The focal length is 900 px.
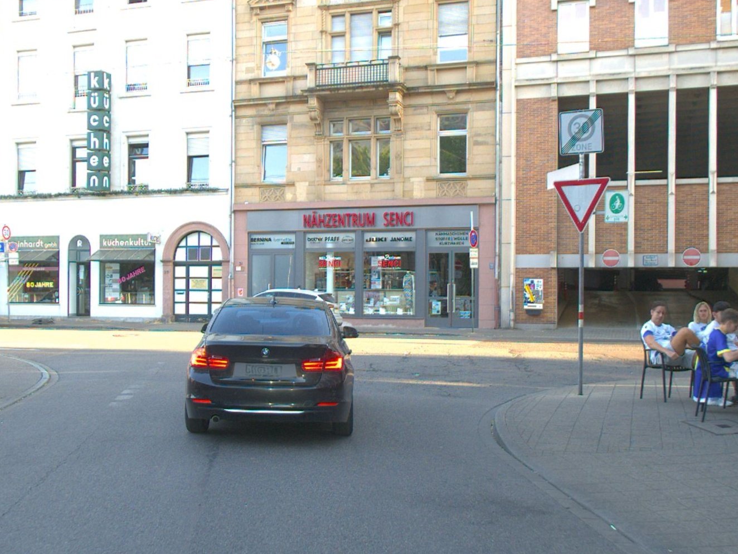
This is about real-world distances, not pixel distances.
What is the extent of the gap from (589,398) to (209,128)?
88.5ft

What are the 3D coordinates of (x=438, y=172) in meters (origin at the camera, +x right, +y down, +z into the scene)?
(2.61, -3.75, 34.27)

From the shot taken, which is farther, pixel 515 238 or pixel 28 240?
pixel 28 240

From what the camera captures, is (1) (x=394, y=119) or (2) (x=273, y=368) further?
(1) (x=394, y=119)

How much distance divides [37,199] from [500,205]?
20.2 m

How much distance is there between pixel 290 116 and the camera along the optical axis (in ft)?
117

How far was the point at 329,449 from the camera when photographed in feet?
28.9

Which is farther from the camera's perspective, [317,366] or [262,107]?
[262,107]

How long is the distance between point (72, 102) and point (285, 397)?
33.4 metres

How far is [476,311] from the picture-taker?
33.5 metres

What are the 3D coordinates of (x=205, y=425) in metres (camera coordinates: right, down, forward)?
(-1.69, 1.46, 9.17)

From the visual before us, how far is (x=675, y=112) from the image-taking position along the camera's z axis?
31749mm

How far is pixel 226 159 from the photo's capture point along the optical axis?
36.5 m

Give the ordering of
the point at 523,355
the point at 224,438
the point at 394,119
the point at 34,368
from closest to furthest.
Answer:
the point at 224,438 < the point at 34,368 < the point at 523,355 < the point at 394,119

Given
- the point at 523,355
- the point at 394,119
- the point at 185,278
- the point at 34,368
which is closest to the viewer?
the point at 34,368

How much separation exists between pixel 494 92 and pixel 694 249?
346 inches

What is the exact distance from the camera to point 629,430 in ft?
32.2

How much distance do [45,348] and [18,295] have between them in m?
18.6

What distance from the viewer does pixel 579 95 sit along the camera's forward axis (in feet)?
107

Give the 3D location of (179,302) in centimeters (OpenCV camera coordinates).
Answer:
(-793, 102, 3718)

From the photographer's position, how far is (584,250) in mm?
32749

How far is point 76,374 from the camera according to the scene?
1657cm

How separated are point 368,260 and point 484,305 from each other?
6546 mm
